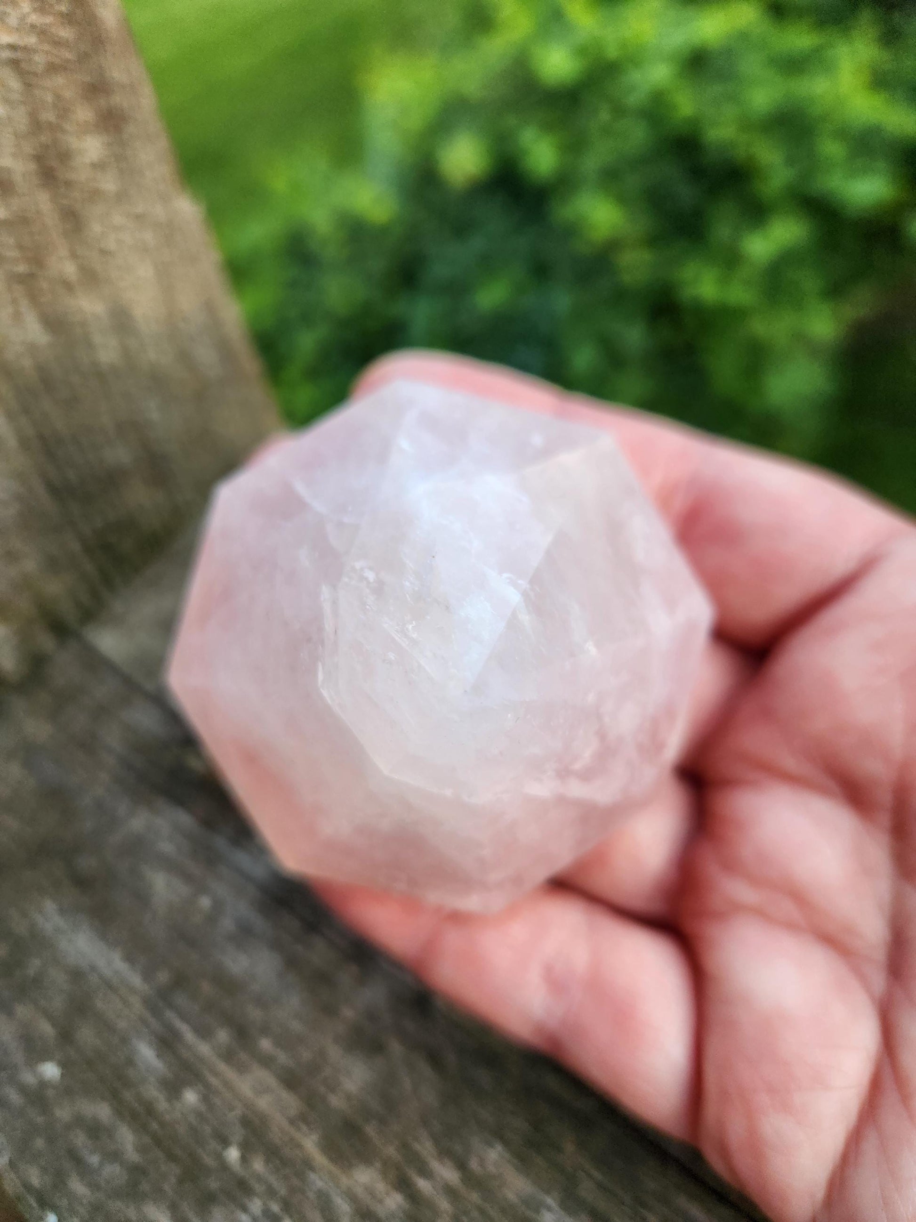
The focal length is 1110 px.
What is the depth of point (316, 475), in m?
0.124
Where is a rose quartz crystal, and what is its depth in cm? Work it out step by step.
Pixel: (436, 645)
Edges: (169, 678), (707, 612)
Apparent size = √((707 − 169)² + (678 − 612)²) = 542 px
Physical size ≈ 5.8 cm
Distance = focal length × physical size ÷ apparent size = 1110 × 5.8 ÷ 542 = 11.9 cm
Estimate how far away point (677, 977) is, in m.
0.126
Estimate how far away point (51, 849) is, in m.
0.122
